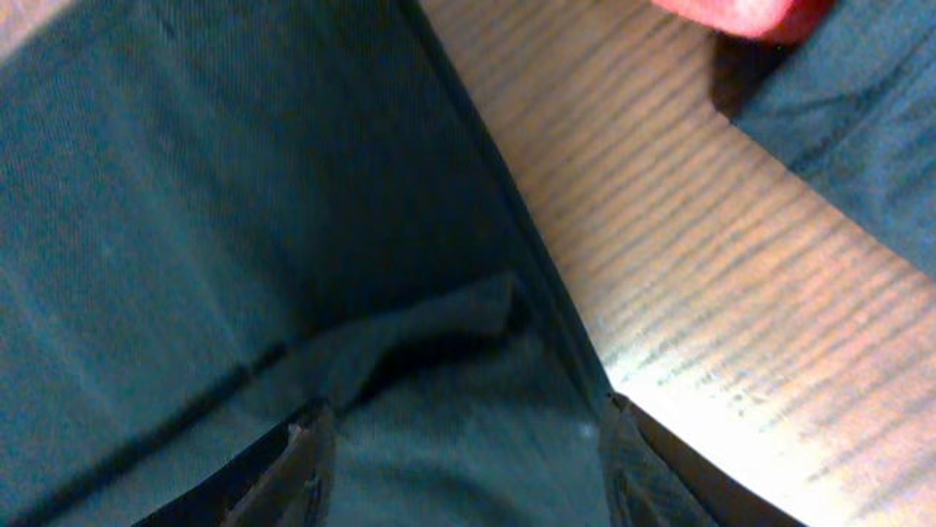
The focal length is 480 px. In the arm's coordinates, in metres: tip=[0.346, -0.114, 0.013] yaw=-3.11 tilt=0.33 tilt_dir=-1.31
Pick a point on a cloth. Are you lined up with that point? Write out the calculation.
Cloth: at (840, 114)
Spot straight below the gripper: (469, 399)
Gap right in the picture: about 0.069 m
Gap up in the picture: about 0.063 m
Picture right, in the arm's axes = (cos(yaw), sin(yaw)) = (cos(-3.11), sin(-3.11)) = (-1.000, -0.032)
Picture up, in the arm's axes = (-sin(yaw), cos(yaw)) = (0.032, -1.000)
Move = gap right * picture right + gap up * picture up = 0.069 * (-1.000, -0.032) + 0.063 * (0.032, -1.000) = (-0.067, -0.065) m
Target = tip + move = (0.346, -0.114) + (-0.067, -0.065) = (0.279, -0.179) m
Length of the move = sqrt((-0.067)^2 + (-0.065)^2) = 0.093 m
Lined up (within 0.02 m)? 0.093 >= 0.02, so no
